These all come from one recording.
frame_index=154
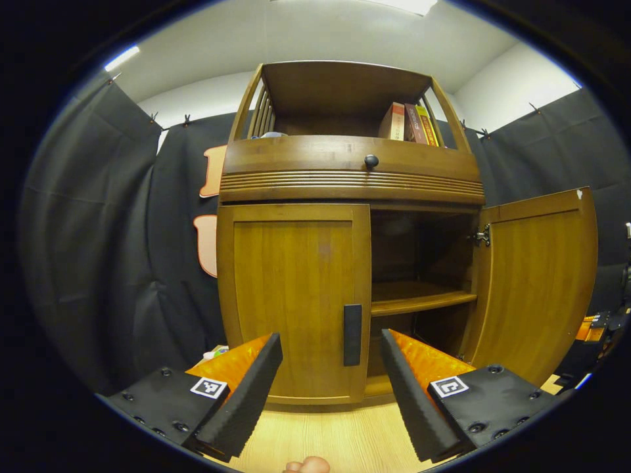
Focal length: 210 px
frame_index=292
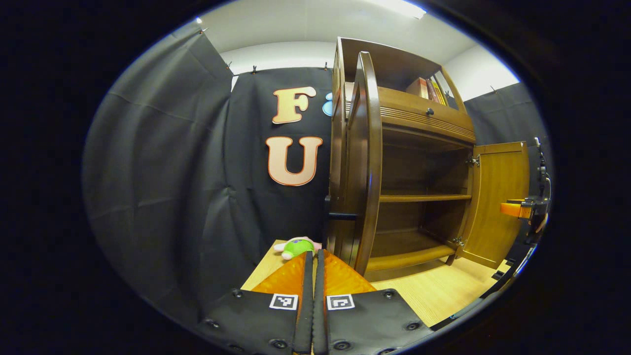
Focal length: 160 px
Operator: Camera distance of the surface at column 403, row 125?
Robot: 377 mm
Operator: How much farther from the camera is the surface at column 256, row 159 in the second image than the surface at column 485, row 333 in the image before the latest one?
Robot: 620 mm
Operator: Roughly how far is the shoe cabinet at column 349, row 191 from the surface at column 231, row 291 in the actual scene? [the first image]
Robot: 297 mm
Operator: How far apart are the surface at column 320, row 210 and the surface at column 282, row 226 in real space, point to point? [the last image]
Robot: 280 mm
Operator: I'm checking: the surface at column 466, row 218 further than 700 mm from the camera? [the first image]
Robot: No
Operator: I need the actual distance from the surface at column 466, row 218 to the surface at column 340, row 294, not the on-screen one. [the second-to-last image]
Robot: 364 mm
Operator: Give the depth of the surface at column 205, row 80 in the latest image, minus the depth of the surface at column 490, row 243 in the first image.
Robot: 209 mm
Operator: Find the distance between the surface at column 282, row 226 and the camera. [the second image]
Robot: 963 mm
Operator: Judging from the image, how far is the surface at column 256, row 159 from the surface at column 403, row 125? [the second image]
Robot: 826 mm
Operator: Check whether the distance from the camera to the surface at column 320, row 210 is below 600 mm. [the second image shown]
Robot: No
